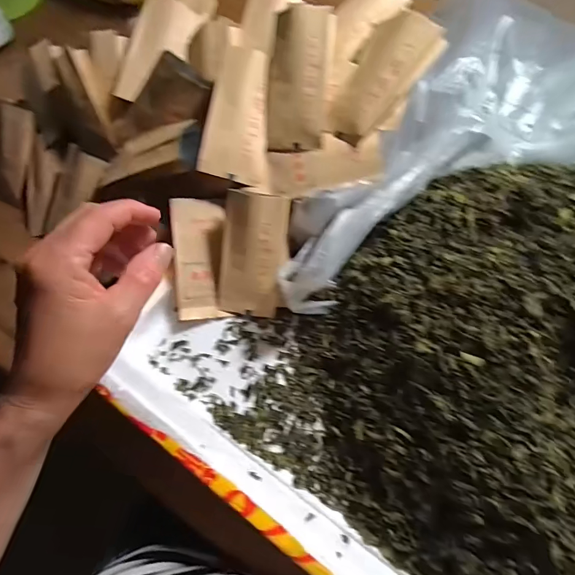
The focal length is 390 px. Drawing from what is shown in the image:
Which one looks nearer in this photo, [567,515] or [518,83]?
[567,515]

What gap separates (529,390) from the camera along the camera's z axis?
0.799ft

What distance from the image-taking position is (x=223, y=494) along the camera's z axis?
0.280 m

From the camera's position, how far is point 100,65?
390 millimetres

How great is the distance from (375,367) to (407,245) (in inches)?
4.01

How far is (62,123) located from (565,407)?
1.707 ft

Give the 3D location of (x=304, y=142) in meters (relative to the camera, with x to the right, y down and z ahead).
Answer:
(0.015, -0.126, 0.338)

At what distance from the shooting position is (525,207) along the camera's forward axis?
28.7cm

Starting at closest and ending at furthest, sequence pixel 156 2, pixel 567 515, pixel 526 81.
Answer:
pixel 567 515 → pixel 526 81 → pixel 156 2

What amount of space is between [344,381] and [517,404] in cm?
12.1

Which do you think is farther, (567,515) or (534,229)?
(534,229)

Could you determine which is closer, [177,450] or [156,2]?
[177,450]

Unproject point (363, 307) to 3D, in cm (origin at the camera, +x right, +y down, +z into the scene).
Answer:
(6.3, 1.6, 32.0)

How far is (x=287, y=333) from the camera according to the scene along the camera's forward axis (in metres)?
0.360

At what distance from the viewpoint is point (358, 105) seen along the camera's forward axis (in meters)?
0.322

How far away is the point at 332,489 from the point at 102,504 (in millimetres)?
302

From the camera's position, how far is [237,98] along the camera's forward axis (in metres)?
0.336

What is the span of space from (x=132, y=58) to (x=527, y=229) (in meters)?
0.382

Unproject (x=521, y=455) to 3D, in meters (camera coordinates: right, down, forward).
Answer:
(0.144, 0.104, 0.237)

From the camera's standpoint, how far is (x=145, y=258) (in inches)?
9.78

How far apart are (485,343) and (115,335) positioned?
0.229m

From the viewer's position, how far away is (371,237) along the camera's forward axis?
1.114 ft

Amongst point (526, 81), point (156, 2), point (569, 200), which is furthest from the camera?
point (156, 2)
